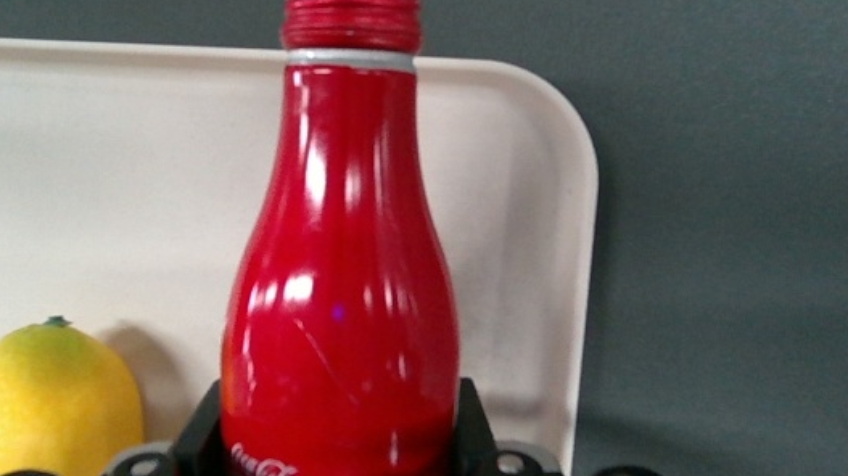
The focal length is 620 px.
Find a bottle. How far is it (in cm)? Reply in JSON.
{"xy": [340, 352], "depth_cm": 11.2}
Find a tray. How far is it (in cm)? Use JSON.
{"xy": [39, 179], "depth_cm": 22.6}
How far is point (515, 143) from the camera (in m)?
0.194
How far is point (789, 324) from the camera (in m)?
0.177
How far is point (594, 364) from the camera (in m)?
0.186
